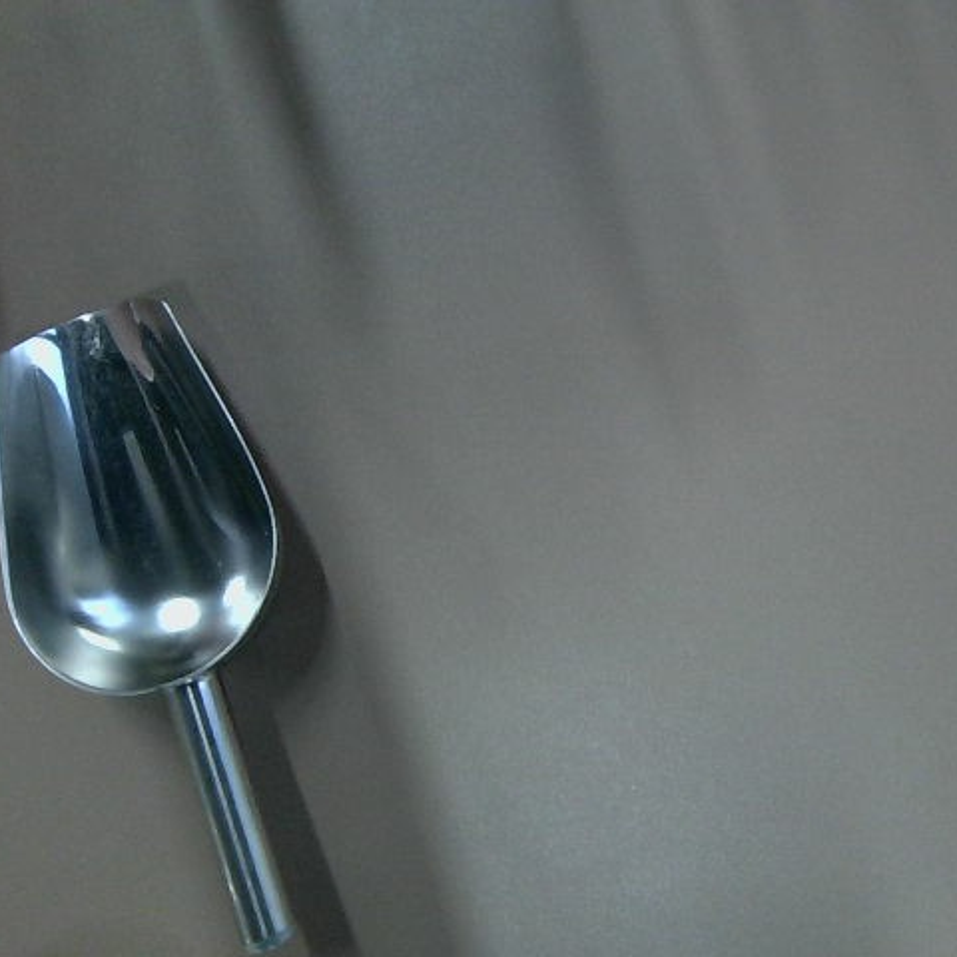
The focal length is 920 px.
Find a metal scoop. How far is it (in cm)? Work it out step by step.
Position in the image: (138, 529)
Edges: (25, 640), (252, 621)
Size in pixels = sqrt((252 - 25)^2 + (640 - 621)^2) = 228 px
Physical size ≈ 7.7 cm
Distance = focal length * physical size / size in pixels = 920 * 7.7 / 228 = 31.1 cm
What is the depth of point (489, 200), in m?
0.360
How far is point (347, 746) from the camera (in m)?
0.366
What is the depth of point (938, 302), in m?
0.367
